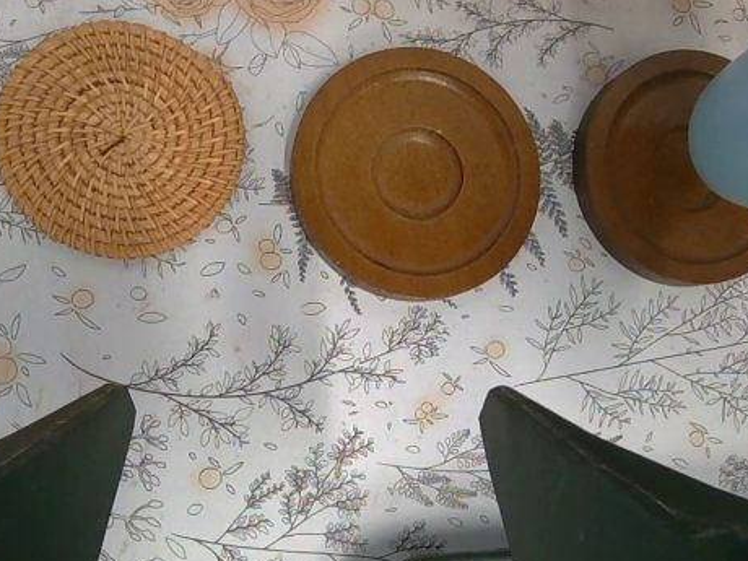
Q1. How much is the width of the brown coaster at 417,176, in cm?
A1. approx. 10.8cm

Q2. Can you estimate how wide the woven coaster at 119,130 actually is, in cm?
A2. approx. 9.8cm

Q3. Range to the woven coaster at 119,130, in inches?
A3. approx. 10.0in

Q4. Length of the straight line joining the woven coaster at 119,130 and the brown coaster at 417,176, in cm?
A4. approx. 12.5cm

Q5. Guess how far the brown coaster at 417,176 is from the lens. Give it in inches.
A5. approx. 10.7in

